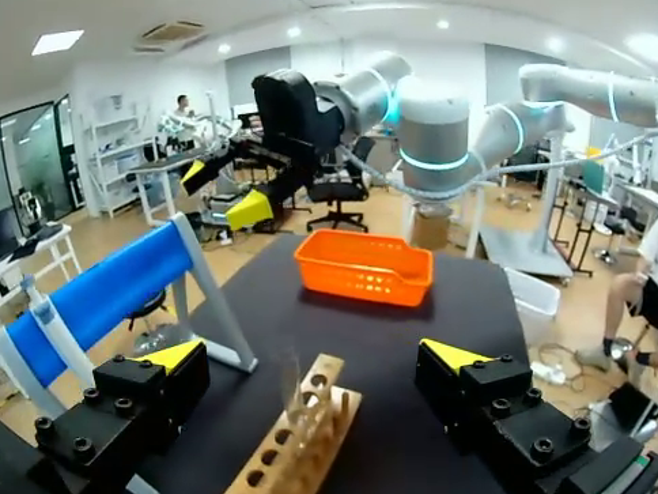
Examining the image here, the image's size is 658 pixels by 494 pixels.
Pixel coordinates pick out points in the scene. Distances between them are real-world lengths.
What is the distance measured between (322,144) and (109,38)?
4183 mm

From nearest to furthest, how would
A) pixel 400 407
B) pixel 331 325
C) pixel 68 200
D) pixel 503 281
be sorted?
pixel 400 407, pixel 331 325, pixel 503 281, pixel 68 200

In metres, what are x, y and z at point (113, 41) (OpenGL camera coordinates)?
(-2.829, 2.746, -2.277)

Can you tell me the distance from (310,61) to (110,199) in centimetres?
439.3

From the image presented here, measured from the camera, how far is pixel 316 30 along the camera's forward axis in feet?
12.40

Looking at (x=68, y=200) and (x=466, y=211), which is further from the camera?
(x=68, y=200)

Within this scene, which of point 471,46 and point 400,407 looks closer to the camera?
point 400,407

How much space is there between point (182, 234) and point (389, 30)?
16.630 feet

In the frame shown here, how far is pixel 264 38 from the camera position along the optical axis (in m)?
3.96

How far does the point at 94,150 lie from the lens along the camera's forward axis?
3.10 metres

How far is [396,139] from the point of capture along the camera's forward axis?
351.3cm

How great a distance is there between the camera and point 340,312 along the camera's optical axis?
1.910ft

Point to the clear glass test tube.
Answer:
(294, 395)

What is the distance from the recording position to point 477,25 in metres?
2.77

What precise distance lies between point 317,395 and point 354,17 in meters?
4.41

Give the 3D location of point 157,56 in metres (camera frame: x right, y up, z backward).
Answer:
(-3.087, 3.483, -3.716)

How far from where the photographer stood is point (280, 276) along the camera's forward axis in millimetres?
698

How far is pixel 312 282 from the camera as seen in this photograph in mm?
639
